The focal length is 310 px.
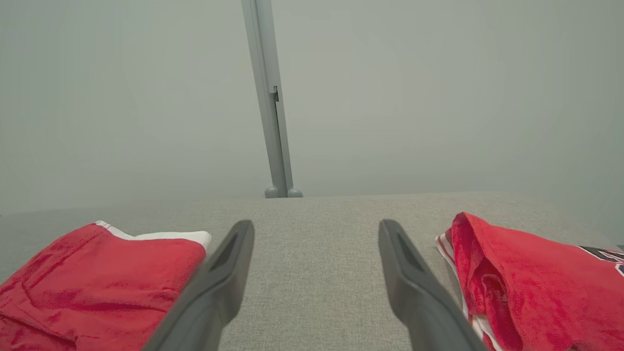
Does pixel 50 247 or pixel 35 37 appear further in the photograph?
pixel 35 37

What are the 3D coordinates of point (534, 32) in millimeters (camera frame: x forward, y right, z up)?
(627, 443, 284)

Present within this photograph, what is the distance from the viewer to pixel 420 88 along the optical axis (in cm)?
69.6

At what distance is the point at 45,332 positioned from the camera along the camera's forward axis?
0.749 feet

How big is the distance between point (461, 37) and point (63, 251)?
745 mm

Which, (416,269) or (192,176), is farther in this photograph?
(192,176)

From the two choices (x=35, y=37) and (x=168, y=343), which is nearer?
(x=168, y=343)

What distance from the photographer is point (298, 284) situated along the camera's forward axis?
1.031ft

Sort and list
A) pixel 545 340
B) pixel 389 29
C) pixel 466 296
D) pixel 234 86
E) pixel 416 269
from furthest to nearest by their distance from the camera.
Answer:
pixel 234 86, pixel 389 29, pixel 466 296, pixel 545 340, pixel 416 269

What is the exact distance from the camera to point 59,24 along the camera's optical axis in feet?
2.361

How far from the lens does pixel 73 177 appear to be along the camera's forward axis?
2.941 ft

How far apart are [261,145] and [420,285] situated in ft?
2.484

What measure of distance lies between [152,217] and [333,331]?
0.364 metres

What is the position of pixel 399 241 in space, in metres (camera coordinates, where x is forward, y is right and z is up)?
(0.092, 0.026, -0.020)

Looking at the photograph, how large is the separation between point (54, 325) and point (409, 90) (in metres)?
0.702

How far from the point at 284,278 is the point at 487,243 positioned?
20.3 cm

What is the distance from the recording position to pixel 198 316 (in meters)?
0.067

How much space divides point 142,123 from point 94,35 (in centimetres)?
22.0

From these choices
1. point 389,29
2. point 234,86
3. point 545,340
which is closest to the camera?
point 545,340

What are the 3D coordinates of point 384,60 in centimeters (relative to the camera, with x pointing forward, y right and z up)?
(68.2, 15.3, 24.6)

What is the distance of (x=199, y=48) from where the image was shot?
72.0 centimetres

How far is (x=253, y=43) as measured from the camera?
27.78 inches

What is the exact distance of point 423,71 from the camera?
68.2 centimetres
